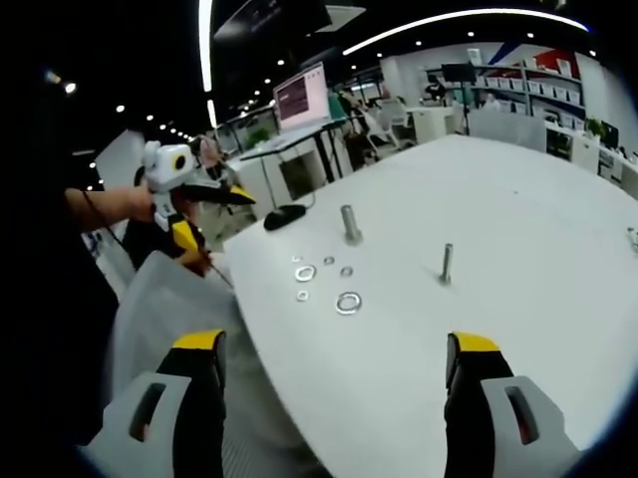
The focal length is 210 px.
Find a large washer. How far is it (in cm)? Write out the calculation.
Pixel: (349, 302)
Edge pixels: (336, 303), (361, 303)
Size in the image = 361 − 336 = 25 px
Physical size ≈ 3.3 cm
Distance = focal length × physical size / size in the image = 210 × 3.3 / 25 = 27.7 cm
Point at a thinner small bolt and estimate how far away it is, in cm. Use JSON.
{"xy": [447, 263], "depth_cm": 22.8}
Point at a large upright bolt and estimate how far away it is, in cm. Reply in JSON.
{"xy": [351, 223], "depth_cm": 34.6}
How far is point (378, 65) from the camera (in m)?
3.30
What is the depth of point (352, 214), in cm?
33.9
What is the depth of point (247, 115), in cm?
402.4
